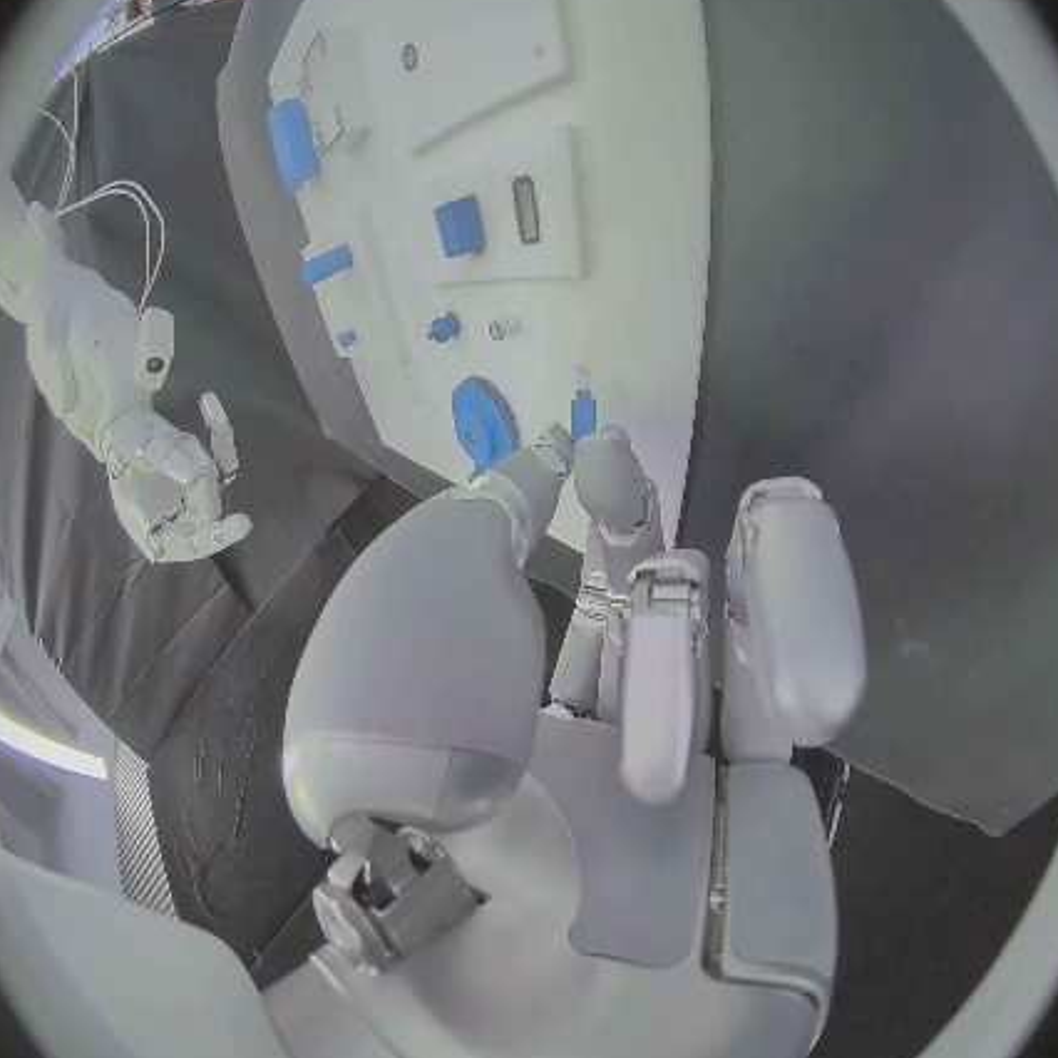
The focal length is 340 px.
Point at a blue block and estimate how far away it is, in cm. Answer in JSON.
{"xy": [458, 222], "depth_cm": 13.3}
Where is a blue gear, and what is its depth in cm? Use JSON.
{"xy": [483, 420], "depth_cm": 21.6}
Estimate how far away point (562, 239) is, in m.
0.12
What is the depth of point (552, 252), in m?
0.13
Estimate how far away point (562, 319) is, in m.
0.15
